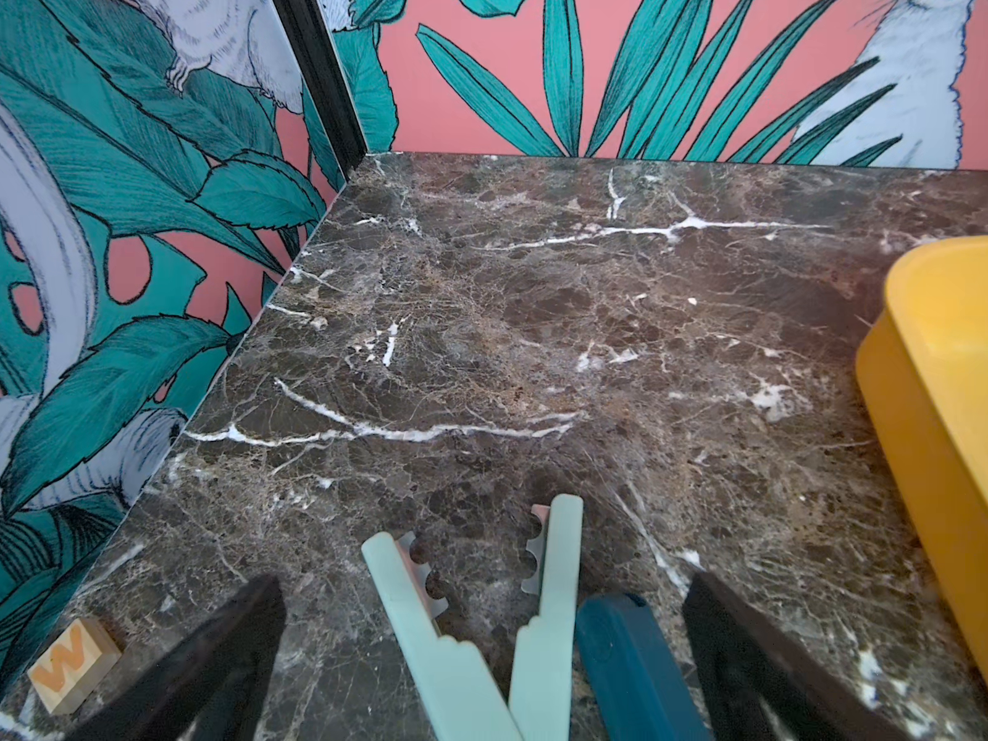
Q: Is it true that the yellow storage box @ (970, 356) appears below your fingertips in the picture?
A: Nope.
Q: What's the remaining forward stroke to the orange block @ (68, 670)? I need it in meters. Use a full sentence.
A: In the pointing direction, the distance still to close between the jaws and the orange block @ (68, 670) is 0.063m.
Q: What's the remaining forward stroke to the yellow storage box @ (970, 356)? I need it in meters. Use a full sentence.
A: In the pointing direction, the distance still to close between the jaws and the yellow storage box @ (970, 356) is 0.161m.
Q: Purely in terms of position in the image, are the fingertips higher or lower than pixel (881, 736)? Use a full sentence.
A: In the image, the fingertips appear higher than pixel (881, 736).
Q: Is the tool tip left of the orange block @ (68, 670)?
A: nope
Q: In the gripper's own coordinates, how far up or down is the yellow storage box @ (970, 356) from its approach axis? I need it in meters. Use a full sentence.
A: In gripper coordinates, the vertical correction needed to align with the yellow storage box @ (970, 356) is 0.024m down.
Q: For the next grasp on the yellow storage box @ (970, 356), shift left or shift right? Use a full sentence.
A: Relative to the gripper, the yellow storage box @ (970, 356) is on the right.
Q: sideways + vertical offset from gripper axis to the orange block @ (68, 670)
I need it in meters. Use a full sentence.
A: The in-plane displacement from the gripper axis to the orange block @ (68, 670) amounts to 0.216m left and 0.147m down.
